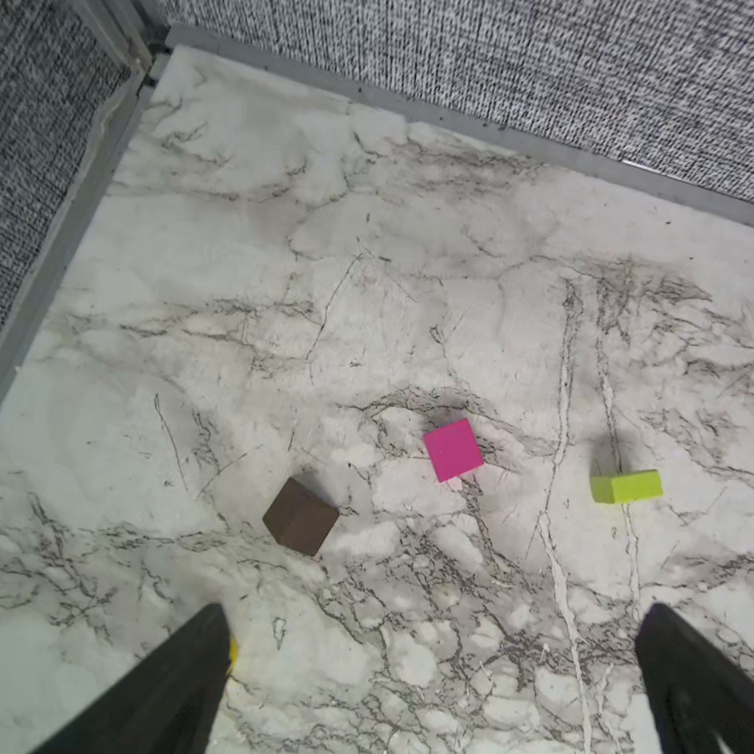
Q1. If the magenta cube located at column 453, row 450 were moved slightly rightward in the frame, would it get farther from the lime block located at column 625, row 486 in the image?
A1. no

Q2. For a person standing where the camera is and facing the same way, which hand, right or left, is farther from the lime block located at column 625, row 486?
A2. left

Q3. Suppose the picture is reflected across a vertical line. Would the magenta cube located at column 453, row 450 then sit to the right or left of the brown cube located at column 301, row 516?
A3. left

